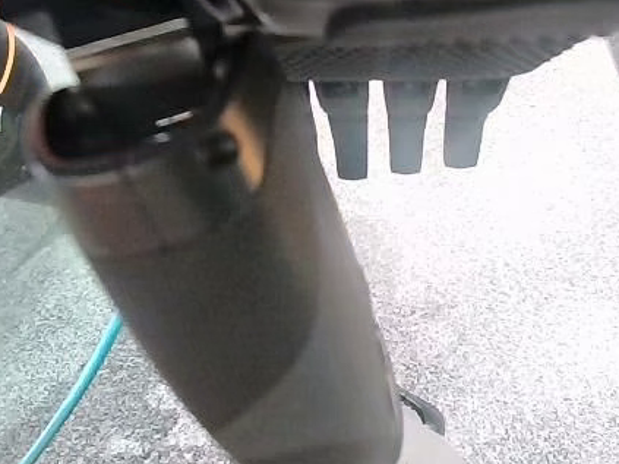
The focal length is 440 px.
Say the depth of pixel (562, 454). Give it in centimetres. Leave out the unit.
52.4
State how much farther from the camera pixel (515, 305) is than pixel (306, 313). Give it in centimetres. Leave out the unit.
48.7
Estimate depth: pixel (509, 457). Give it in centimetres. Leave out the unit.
53.2
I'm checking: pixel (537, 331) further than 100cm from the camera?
no
